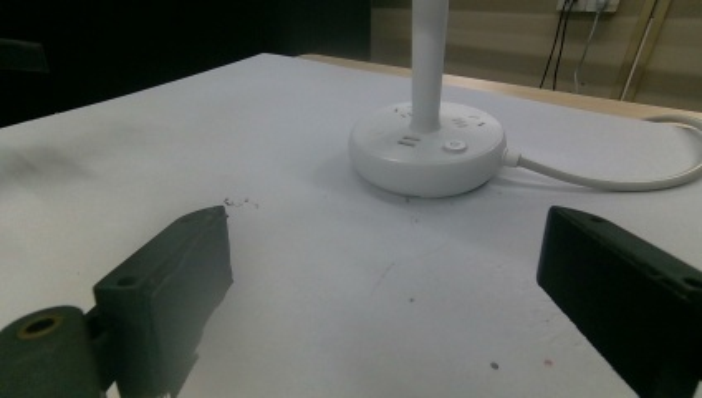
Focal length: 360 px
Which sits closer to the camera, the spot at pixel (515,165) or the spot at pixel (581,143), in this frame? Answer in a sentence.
When the spot at pixel (515,165) and the spot at pixel (581,143) are compared by distance to the camera, the closer is the spot at pixel (515,165).
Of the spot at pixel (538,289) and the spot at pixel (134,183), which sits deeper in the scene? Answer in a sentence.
Of the spot at pixel (538,289) and the spot at pixel (134,183), the one sitting further away is the spot at pixel (134,183).
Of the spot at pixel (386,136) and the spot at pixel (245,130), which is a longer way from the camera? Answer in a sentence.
When the spot at pixel (386,136) and the spot at pixel (245,130) are compared by camera distance, the farther is the spot at pixel (245,130).
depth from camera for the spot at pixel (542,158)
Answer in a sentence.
Relative to the camera, the spot at pixel (542,158) sits at a depth of 0.28m.
